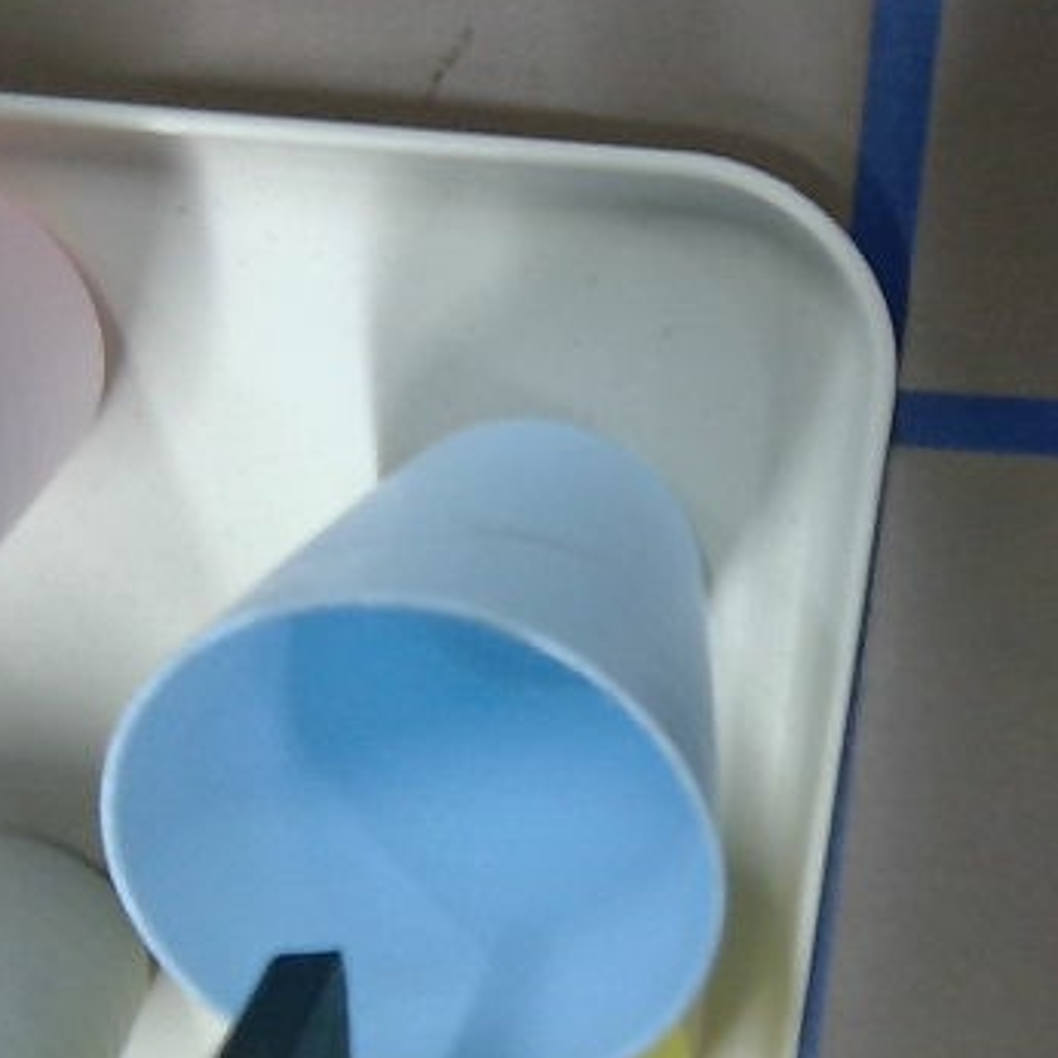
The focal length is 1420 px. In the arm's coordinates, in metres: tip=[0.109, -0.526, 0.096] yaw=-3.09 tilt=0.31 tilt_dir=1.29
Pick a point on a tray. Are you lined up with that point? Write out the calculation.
Tray: at (326, 295)
Spot straight below the gripper: (805, 591)
Error right in the picture ≈ -0.078 m
Error up in the picture ≈ 0.051 m
Picture right, in the arm's axes = (cos(yaw), sin(yaw)) = (cos(-3.09), sin(-3.09)) = (-0.999, -0.052)
Picture up, in the arm's axes = (-sin(yaw), cos(yaw)) = (0.052, -0.999)
Move = error right × picture right + error up × picture up = -0.078 × (-0.999, -0.052) + 0.051 × (0.052, -0.999) = (0.081, -0.047) m
Goal = tip + move = (0.109, -0.526) + (0.081, -0.047) = (0.190, -0.573) m
Length of the move = √(0.081² + (-0.047)²) = 0.094 m
Lined up (within 0.02 m)? 0.094 ≥ 0.02, so no
